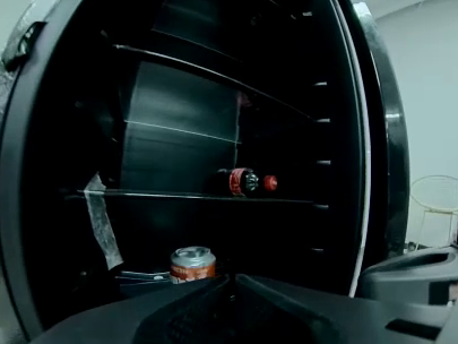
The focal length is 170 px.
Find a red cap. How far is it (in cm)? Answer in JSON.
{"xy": [271, 182], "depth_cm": 31.9}
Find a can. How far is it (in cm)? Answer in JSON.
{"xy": [192, 265], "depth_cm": 20.9}
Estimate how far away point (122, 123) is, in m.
0.30
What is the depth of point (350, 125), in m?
0.21
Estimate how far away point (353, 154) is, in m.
0.21
